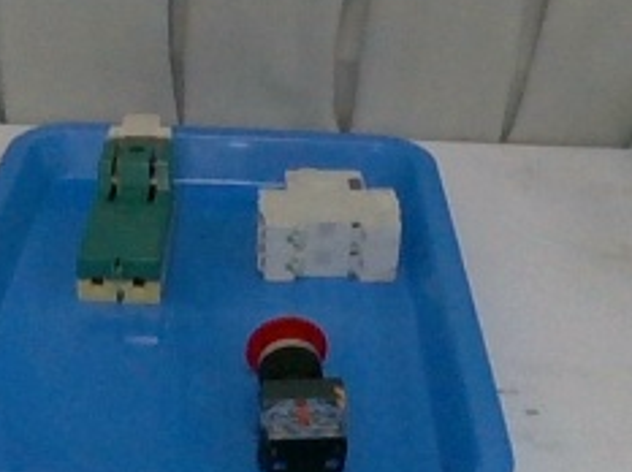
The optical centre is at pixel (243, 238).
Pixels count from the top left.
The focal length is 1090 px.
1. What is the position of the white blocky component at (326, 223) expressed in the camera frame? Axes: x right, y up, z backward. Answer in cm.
(4.5, 0.8, -58.8)
